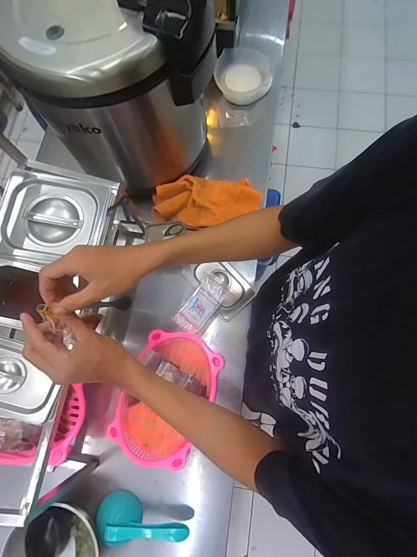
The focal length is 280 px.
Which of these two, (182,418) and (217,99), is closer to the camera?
(182,418)

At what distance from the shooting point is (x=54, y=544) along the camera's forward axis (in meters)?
0.586

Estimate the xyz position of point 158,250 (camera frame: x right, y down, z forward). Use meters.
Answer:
(-0.067, -0.037, 0.385)

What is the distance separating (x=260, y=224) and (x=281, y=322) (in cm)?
15.2

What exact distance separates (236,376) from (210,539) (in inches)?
13.33

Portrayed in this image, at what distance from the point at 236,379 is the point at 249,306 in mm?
183

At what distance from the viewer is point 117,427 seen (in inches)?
24.79

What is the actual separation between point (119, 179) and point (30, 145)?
176.1 centimetres

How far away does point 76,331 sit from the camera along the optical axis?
37.2 centimetres

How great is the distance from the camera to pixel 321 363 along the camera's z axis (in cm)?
29.1

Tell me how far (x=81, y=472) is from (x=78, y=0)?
1.228 m

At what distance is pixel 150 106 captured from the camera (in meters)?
0.652

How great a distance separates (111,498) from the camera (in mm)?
629

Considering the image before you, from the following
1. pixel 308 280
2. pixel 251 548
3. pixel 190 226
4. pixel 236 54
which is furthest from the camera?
pixel 251 548

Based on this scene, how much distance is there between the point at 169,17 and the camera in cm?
44.9

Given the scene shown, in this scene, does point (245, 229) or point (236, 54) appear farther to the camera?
point (236, 54)

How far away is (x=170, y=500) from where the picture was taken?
633 mm

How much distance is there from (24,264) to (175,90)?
424 millimetres

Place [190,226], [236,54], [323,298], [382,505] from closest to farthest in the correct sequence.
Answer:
[382,505]
[323,298]
[190,226]
[236,54]

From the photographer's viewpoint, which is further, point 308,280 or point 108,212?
point 108,212

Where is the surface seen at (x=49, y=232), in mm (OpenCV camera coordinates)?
(-292, -83, 539)

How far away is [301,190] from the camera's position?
182.2 cm

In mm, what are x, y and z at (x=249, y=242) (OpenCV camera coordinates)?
(65, -55, 436)
